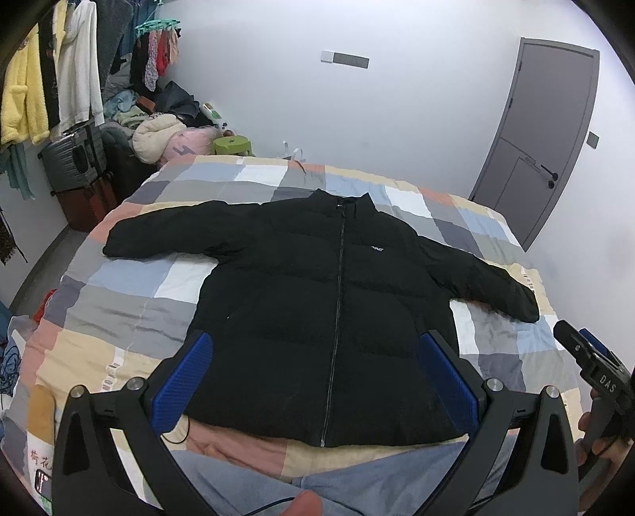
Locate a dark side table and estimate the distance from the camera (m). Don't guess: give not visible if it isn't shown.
not visible
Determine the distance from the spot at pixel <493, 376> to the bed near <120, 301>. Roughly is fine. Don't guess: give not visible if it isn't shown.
about 0.92m
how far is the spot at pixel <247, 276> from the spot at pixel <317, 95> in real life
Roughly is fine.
about 1.60m
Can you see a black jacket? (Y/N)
Y
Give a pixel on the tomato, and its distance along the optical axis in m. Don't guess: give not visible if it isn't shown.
not visible
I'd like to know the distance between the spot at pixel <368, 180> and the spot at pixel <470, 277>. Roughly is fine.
about 0.62m
